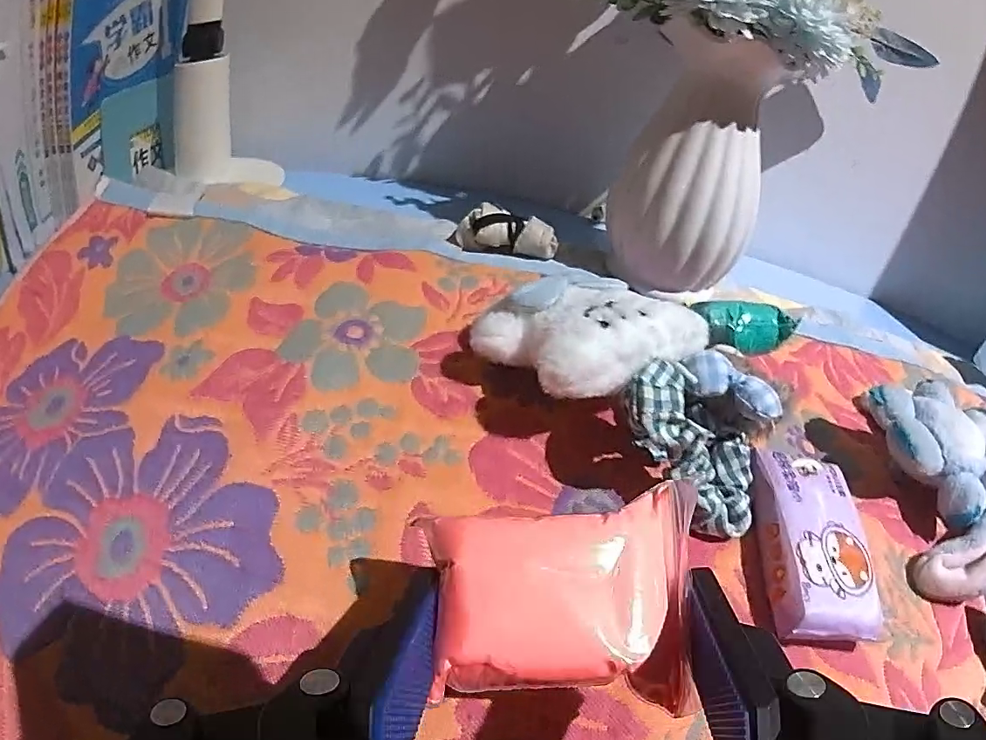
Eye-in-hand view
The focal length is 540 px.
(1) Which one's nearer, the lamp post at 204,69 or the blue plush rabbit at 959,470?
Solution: blue plush rabbit
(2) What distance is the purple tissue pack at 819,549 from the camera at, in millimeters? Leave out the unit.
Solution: 170
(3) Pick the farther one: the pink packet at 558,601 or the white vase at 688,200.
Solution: white vase
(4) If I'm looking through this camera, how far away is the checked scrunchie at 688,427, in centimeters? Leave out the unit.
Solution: 17.4
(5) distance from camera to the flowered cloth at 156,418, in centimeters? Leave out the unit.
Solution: 16.6
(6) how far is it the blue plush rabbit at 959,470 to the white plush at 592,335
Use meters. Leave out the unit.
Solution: 0.188
